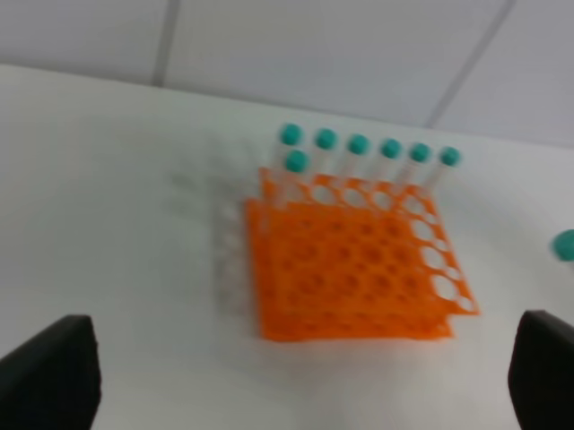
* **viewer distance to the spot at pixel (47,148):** 534 millimeters.
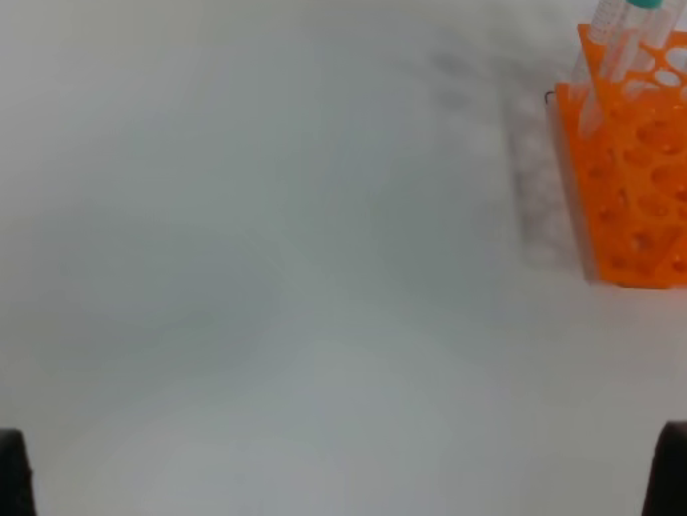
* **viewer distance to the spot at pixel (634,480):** 401 millimeters.
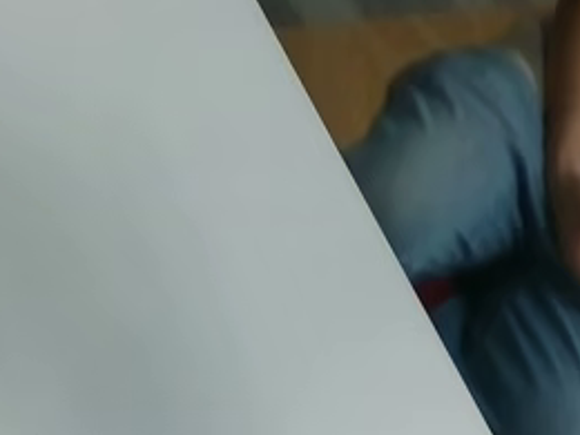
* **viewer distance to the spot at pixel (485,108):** 1105 millimeters.
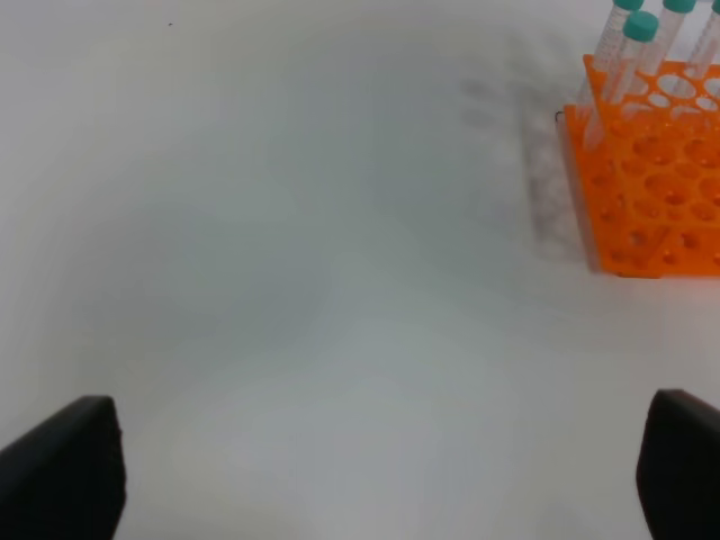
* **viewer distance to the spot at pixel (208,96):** 540 millimeters.
